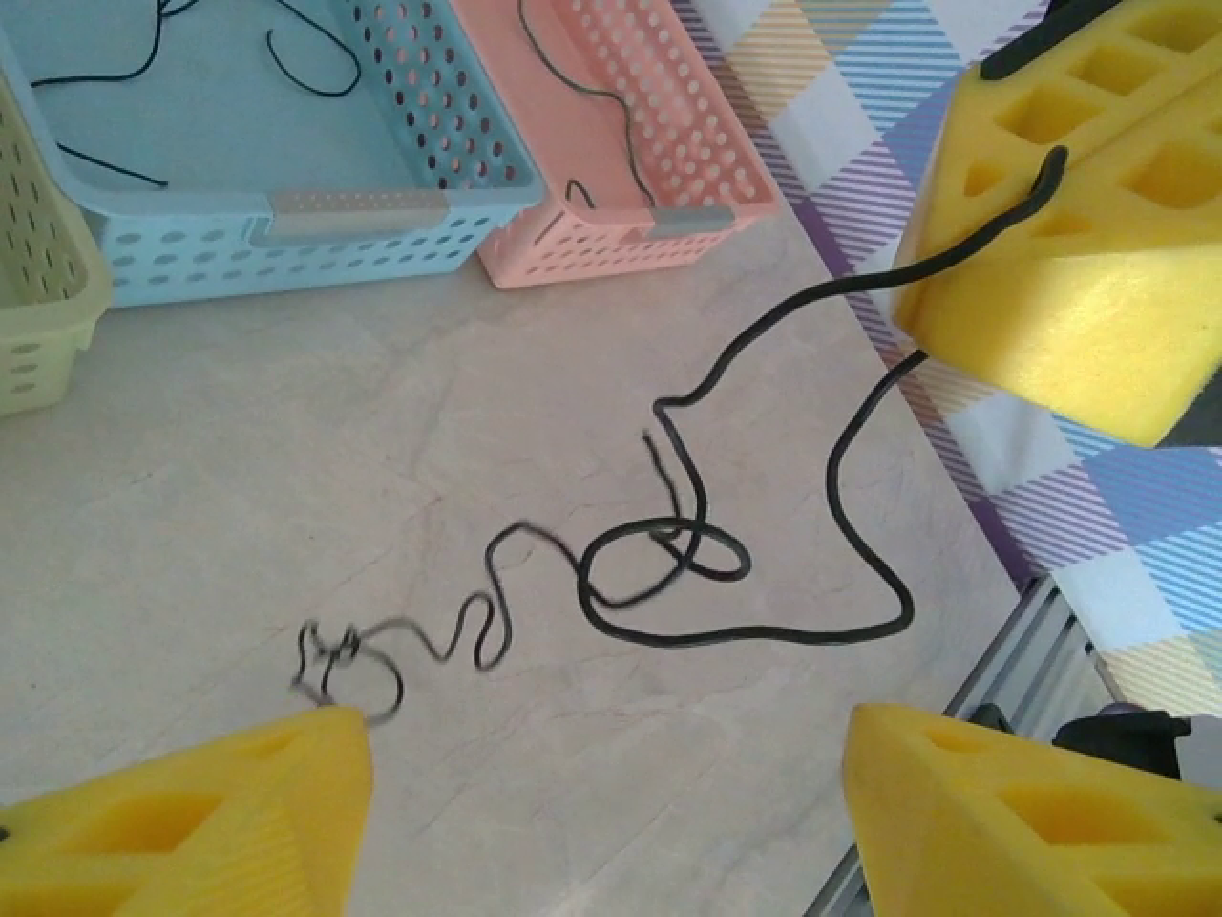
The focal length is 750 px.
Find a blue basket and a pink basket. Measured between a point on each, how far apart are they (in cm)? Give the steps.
Blue basket: pixel (243, 234), depth ≈ 29.2 cm
Pink basket: pixel (631, 48), depth ≈ 55.5 cm
Offset across the image ≈ 27.2 cm
Depth offset = 55.5 - 29.2 = 26.3 cm
Distance = sqrt(offset across the image^2 + depth offset^2) = sqrt(27.2^2 + 26.3^2) = 37.8 cm
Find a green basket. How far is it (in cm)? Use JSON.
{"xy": [52, 268], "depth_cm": 25.1}
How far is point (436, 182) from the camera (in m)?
0.421
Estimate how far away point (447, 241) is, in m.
0.383
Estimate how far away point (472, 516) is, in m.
0.371
